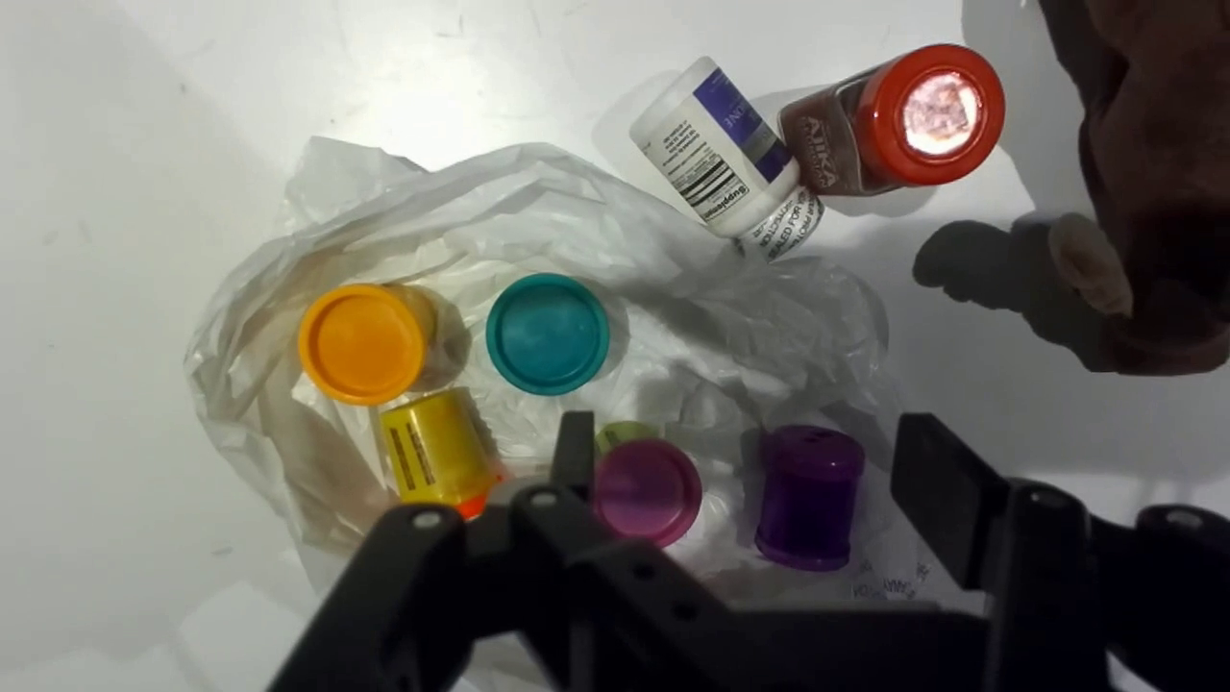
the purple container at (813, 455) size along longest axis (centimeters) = 7
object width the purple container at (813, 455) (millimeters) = 42
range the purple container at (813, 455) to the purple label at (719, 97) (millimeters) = 164
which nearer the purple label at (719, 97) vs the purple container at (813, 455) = purple label
